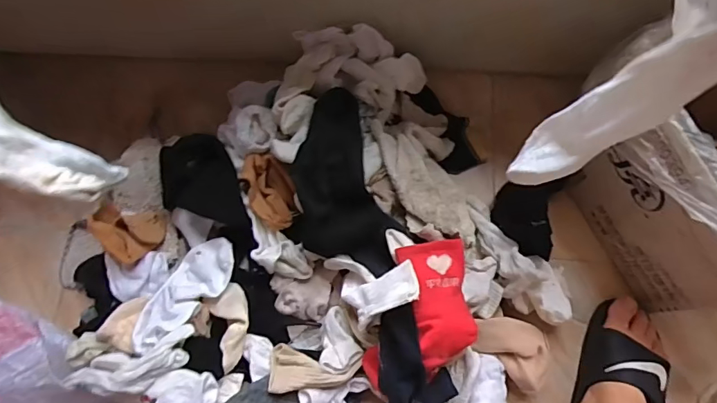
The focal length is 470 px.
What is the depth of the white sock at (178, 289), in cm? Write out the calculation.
Endpoints: (229, 241), (137, 354)
Physical span: about 17.6 cm
Span in pixels = sqrt((229 - 137)^2 + (354 - 241)^2) = 146 px
Distance = focal length * physical span / span in pixels = 470 * 17.6 / 146 = 56.7 cm
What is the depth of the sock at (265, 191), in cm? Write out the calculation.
Endpoints: (253, 153), (281, 230)
Physical span: about 10.5 cm
Span in pixels = sqrt((281 - 253)^2 + (230 - 153)^2) = 82 px
Distance = focal length * physical span / span in pixels = 470 * 10.5 / 82 = 60.2 cm
